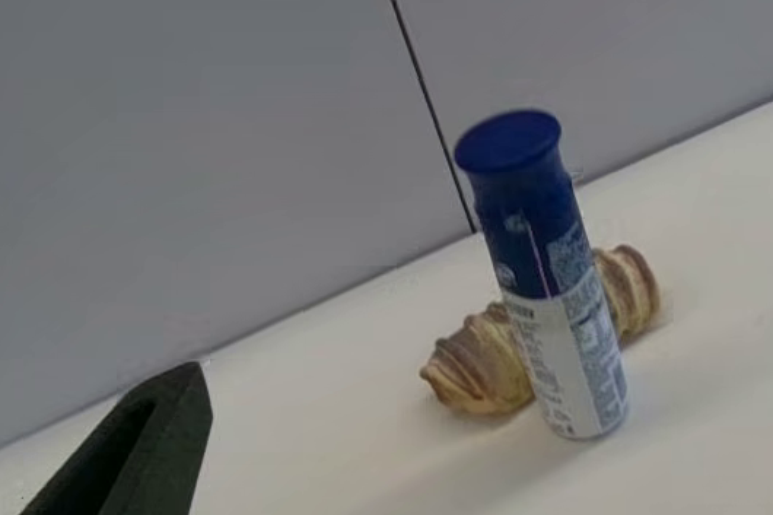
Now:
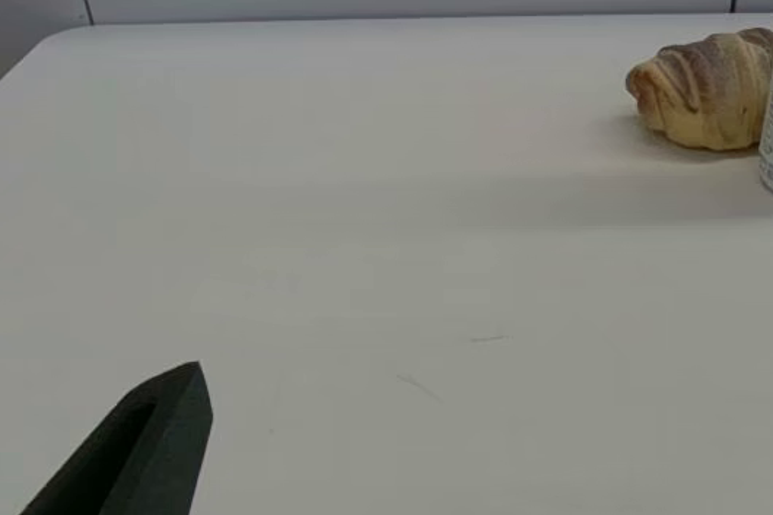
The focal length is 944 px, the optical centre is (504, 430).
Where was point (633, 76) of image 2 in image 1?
[424, 377]
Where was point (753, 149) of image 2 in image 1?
[534, 400]
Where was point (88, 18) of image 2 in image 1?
out of view
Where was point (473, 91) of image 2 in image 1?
[306, 412]
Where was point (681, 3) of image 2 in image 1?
[432, 241]
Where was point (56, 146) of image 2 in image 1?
out of view
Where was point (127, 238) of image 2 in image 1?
out of view
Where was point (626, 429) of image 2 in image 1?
out of view
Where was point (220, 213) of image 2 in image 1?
out of view
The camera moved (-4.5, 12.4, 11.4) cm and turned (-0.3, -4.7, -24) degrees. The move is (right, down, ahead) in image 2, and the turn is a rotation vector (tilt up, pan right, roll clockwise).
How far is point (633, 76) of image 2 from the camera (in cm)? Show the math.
Same point in image 1: (424, 377)
Lens distortion: small
With the camera's turn undone = (424, 377) rotated by (0.3, 4.7, 24) degrees = (529, 360)
Parallax in y = 360 - 76 = 284 px
Pixels from centre = 360 - 430 = -70 px
Depth = (focal length × move down - pixels from centre × move ahead) / parallax = (944 × 12.4 - (-70) × 11.4) / 284 = (11705.6 - (-798)) / 284 = 12503.6 / 284 = 44.0 cm
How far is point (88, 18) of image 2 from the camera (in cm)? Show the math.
Same point in image 1: out of view, so can't triangulate
Depth by eye ≈ 57.7 cm
